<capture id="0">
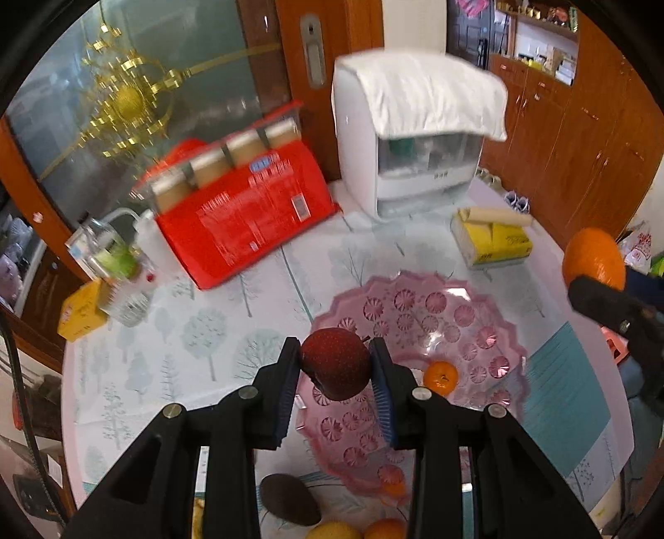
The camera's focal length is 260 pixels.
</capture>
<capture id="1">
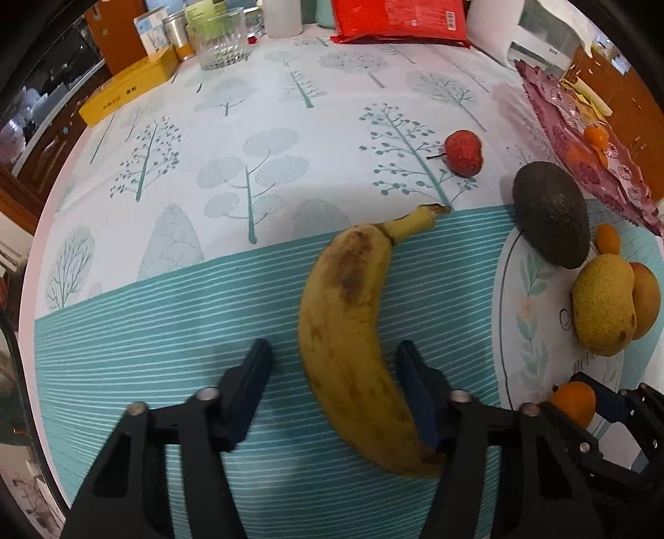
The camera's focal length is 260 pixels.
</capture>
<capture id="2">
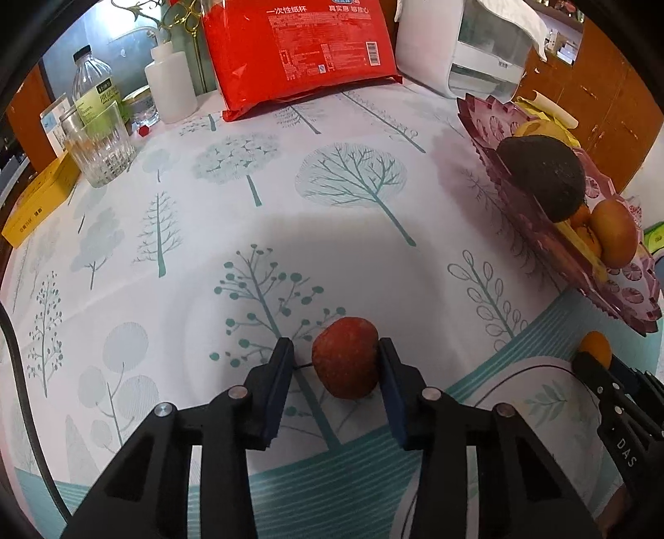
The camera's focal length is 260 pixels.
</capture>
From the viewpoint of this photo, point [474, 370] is 12.4 cm away.
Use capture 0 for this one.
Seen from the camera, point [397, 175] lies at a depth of 36.0 cm.
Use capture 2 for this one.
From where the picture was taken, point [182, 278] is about 14.6 cm away.
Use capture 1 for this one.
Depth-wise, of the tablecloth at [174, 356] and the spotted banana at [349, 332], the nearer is the spotted banana.
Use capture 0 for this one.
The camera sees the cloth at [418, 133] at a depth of 28.1 cm.
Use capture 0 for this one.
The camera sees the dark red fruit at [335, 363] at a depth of 10.2 cm.
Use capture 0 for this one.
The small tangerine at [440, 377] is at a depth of 26.5 cm.
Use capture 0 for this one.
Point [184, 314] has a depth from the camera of 39.1 cm.
